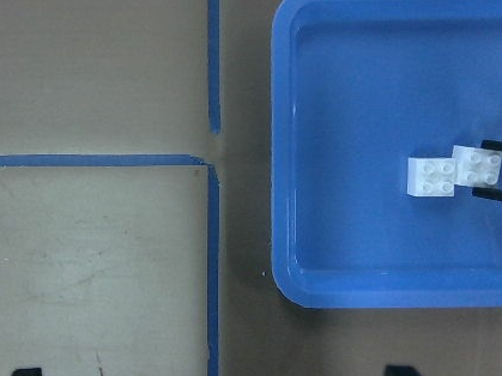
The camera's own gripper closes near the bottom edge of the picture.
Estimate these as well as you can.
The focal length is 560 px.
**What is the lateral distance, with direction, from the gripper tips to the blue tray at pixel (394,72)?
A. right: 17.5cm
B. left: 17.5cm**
A.

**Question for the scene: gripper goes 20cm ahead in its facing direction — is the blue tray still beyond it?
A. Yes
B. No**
A.

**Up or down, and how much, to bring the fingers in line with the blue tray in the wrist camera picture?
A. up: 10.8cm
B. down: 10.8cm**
A.

